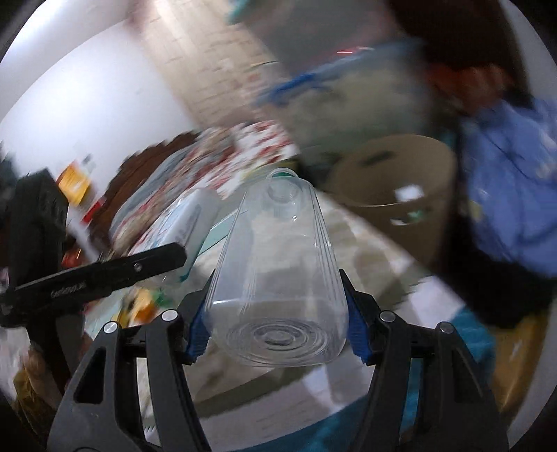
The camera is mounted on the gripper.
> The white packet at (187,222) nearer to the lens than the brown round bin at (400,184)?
Yes.
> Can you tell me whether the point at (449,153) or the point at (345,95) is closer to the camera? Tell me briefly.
the point at (449,153)
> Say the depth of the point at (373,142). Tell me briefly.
The camera is 38.6cm from the point at (373,142).
